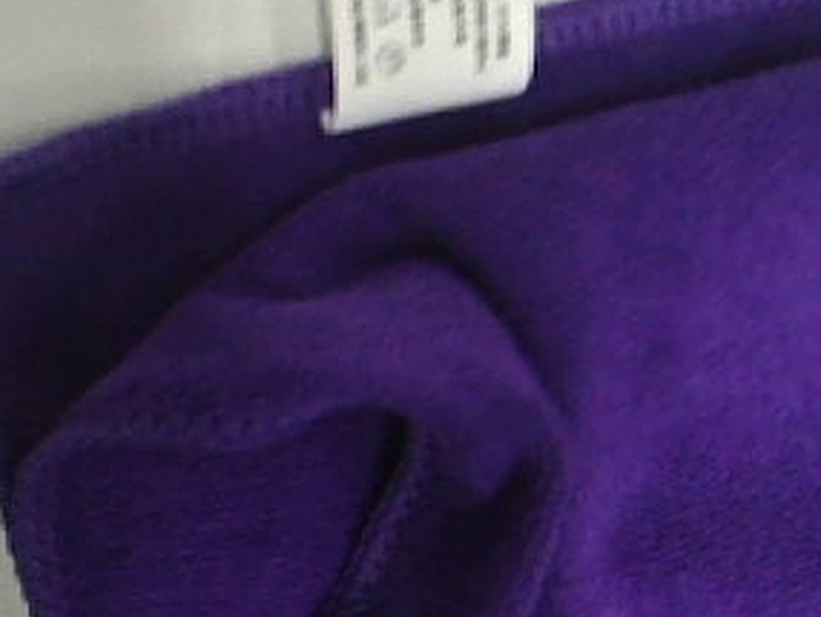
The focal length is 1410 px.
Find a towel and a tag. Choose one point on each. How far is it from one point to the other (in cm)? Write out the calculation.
Towel: at (687, 377), depth ~ 19.2 cm
Tag: at (423, 4), depth ~ 18.6 cm
Gap across the image ~ 6.0 cm
Depth gap = 19.2 - 18.6 = 0.6 cm
Total distance = sqrt(gap across the image**2 + depth gap**2) = sqrt(6.0**2 + 0.6**2) = 6.0 cm
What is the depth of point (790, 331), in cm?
19.3
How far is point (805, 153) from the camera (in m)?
0.189
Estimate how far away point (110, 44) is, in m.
0.179
